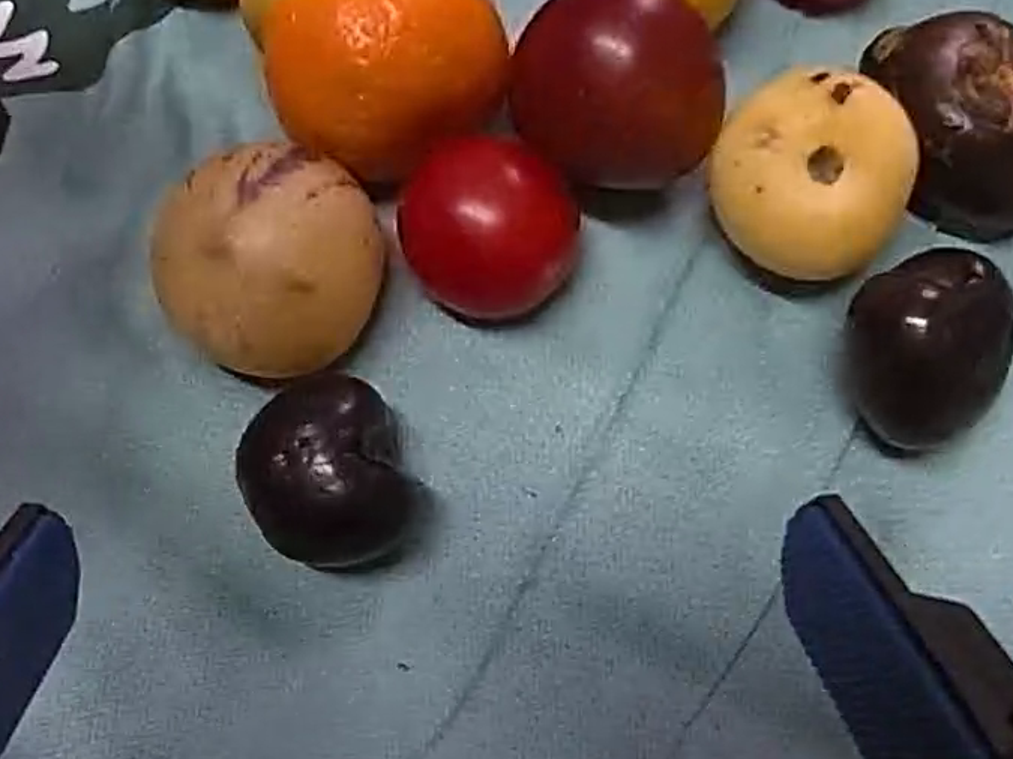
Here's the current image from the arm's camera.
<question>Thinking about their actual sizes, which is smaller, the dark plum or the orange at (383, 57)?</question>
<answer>the dark plum</answer>
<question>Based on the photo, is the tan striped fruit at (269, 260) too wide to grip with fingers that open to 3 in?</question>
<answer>no</answer>
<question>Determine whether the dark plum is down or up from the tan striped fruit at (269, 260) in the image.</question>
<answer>down</answer>
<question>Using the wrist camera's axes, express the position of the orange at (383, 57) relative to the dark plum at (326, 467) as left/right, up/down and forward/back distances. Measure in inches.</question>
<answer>0.3 in right; 2.7 in up; 0.5 in forward</answer>
